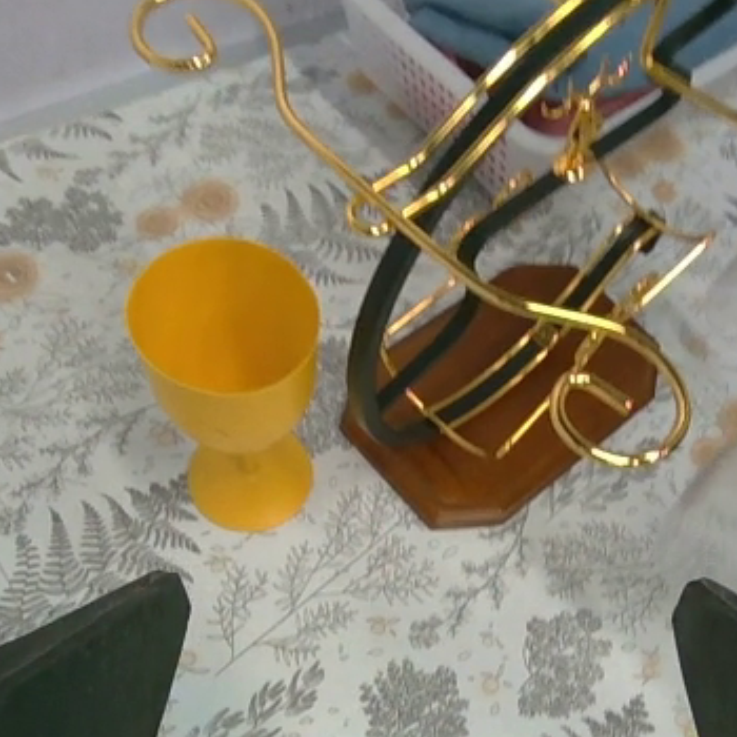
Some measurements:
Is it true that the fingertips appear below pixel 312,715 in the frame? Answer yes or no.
No

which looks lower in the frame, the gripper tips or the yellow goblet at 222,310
The gripper tips

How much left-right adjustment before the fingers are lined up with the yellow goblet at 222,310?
Left by 10 cm

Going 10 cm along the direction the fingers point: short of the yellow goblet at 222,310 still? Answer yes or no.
Yes

